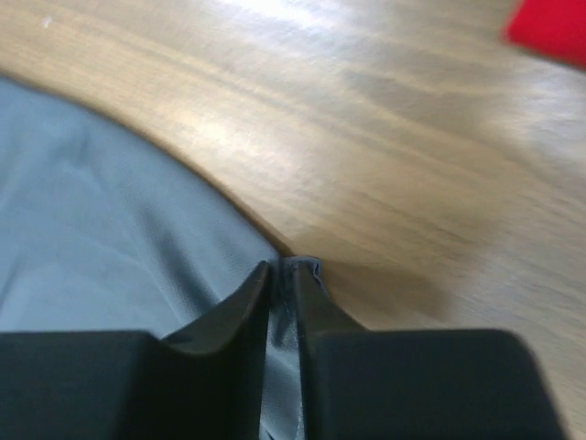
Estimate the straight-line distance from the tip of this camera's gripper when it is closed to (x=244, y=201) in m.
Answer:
0.033

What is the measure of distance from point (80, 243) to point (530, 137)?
22.2 cm

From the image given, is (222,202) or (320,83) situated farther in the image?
(222,202)

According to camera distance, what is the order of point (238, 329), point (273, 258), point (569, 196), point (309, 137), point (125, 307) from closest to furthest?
1. point (238, 329)
2. point (569, 196)
3. point (309, 137)
4. point (273, 258)
5. point (125, 307)

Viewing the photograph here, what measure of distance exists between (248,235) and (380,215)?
56mm

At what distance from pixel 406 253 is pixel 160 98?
118 mm

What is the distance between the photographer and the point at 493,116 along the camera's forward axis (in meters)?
0.107

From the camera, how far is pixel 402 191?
126 mm

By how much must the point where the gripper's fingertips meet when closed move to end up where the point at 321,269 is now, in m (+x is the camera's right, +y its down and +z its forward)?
(0.017, 0.000, 0.001)

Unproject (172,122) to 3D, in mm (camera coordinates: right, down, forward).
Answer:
(-52, -42, 153)

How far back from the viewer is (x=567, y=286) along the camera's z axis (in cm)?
11.6

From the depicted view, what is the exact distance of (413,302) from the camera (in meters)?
0.139

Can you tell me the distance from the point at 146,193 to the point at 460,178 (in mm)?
134

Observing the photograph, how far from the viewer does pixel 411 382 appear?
31mm

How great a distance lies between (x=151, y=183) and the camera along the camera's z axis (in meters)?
0.166

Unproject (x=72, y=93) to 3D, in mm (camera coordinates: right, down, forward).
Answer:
(-106, -61, 169)

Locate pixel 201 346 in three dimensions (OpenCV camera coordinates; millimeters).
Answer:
(-18, 24, 68)

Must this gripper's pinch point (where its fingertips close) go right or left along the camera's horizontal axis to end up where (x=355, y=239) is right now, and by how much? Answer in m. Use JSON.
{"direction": "right", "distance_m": 0.029}

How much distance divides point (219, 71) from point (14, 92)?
12.2 centimetres

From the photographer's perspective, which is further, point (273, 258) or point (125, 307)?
point (125, 307)

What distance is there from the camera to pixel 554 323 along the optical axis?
0.398 ft

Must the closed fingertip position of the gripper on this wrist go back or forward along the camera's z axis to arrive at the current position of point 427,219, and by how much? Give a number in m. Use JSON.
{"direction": "back", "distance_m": 0.023}

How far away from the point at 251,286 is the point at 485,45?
99mm

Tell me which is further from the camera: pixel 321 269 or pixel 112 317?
pixel 112 317

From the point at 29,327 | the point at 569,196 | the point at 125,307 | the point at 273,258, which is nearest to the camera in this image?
the point at 569,196

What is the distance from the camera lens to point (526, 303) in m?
0.123

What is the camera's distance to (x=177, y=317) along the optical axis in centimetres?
18.5
